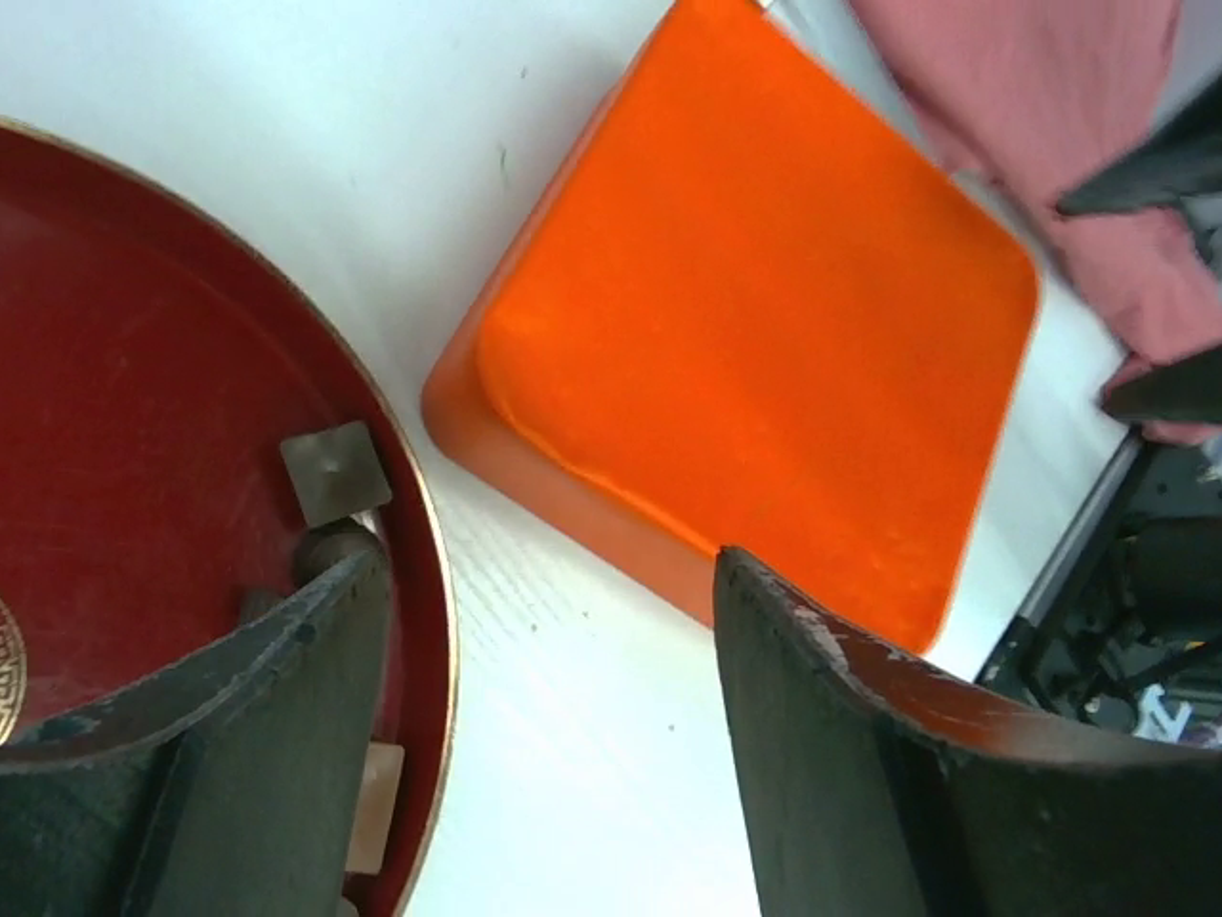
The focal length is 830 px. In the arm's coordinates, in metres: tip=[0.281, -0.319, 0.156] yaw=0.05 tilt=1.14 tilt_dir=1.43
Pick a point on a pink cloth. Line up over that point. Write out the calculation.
Pink cloth: at (1032, 75)
Going straight down, the gripper lands at: (392, 601)
Offset right in the image ≈ 0.296 m
Offset up in the image ≈ 0.260 m
Image right, in the arm's axes = (cos(yaw), sin(yaw)) = (cos(0.05), sin(0.05)) = (0.999, 0.050)
Image up, in the arm's axes = (-sin(yaw), cos(yaw)) = (-0.050, 0.999)
Move = offset right × image right + offset up × image up = 0.296 × (0.999, 0.050) + 0.260 × (-0.050, 0.999) = (0.283, 0.275) m
Target = tip + move = (0.281, -0.319) + (0.283, 0.275) = (0.564, -0.044) m
Length of the move = √(0.283² + 0.275²) = 0.395 m
Lined up already (within 0.02 m)? 0.395 ≥ 0.02, so no
